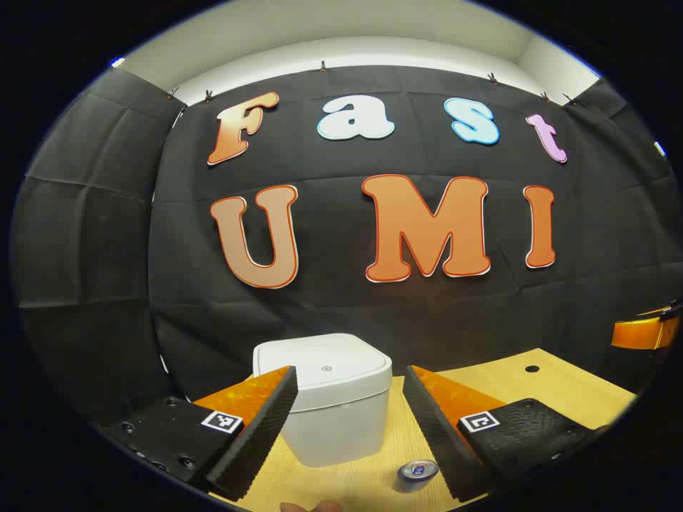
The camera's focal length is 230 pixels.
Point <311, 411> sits 27 cm from the camera.
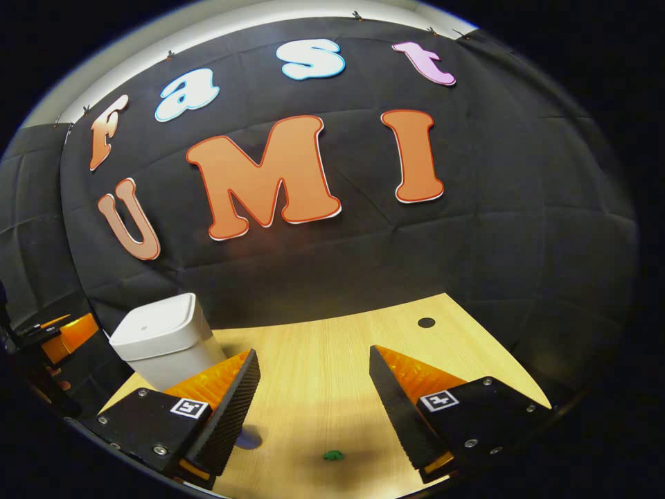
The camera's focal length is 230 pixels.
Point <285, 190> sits 45 cm from the camera.
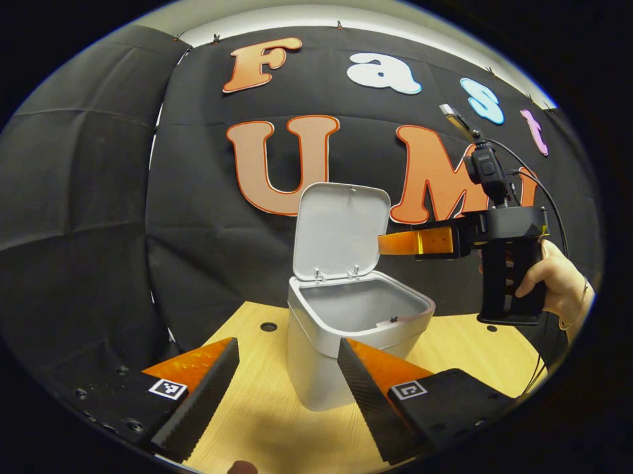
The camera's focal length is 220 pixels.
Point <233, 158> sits 64 cm from the camera.
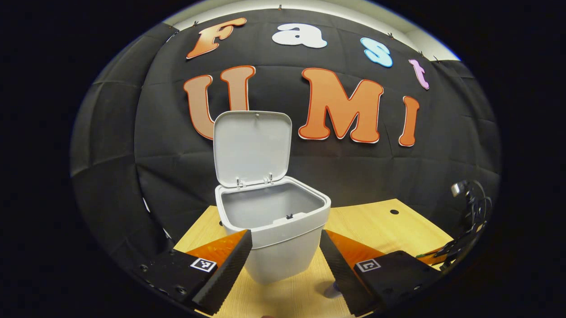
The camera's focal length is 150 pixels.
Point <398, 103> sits 55 cm from the camera.
